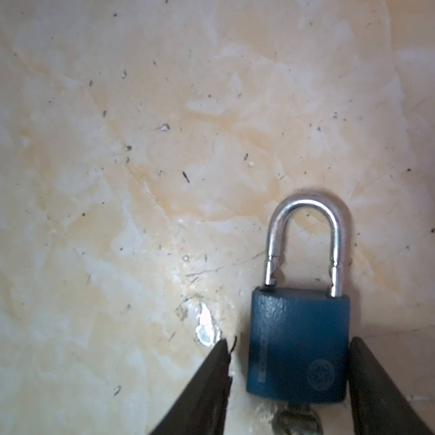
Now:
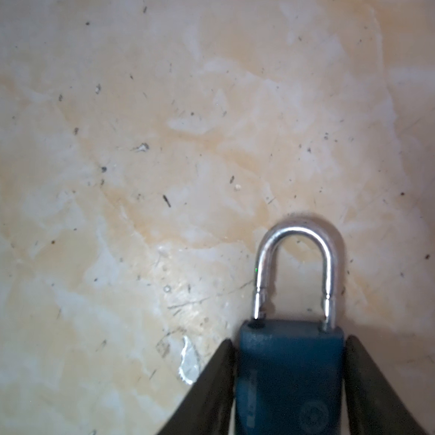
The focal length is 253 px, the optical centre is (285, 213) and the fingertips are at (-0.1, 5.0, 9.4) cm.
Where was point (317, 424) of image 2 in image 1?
[324, 381]
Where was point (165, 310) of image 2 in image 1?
[183, 277]
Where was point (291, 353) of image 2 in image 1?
[299, 315]
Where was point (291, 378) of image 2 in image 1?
[300, 338]
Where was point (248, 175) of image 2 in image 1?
[261, 153]
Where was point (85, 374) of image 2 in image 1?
[112, 335]
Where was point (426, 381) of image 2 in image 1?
[430, 350]
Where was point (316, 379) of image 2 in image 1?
[324, 340]
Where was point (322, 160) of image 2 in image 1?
[331, 138]
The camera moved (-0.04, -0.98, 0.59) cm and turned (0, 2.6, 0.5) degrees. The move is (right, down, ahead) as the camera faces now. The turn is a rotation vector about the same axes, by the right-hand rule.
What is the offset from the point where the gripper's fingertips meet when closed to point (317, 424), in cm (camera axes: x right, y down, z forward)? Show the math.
Same point in image 1: (324, 381)
Lens distortion: small
With the camera's turn undone = (324, 381) rotated by (0, -2.6, -0.5) degrees = (314, 380)
Parallax in y = 380 - 424 = -44 px
Pixels from centre = 380 - 213 = 167 px
Depth = (focal length * move down - pixels from centre * move ahead) / parallax = (253 * (-0.98) - 167 * 0.59) / (-44) = (-247.94 - 98.53) / (-44) = -346.47 / (-44) = 7.9 cm
Right of the camera ~ 1.0 cm
Down from the camera ~ 6.2 cm
From the fingertips = (right, down, depth) - fingertips = (1.0, 6.2, 7.9) - (-0.1, 5.0, 9.4) = (1.1, 1.2, -1.5) cm
Would closing now pinch that exact spot? yes
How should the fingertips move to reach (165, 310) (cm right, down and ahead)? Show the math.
Same point in image 1: (183, 277)
Lens distortion: small, but non-square pixels can throw off triangulation
Estimated depth ~ 10.1 cm
Right of the camera ~ -4.8 cm
Down from the camera ~ 3.6 cm
From the fingertips = (right, down, depth) - fingertips = (-4.8, 3.6, 10.1) - (-0.1, 5.0, 9.4) = (-4.7, -1.4, 0.7) cm
Would closing now pinch that exact spot? maybe
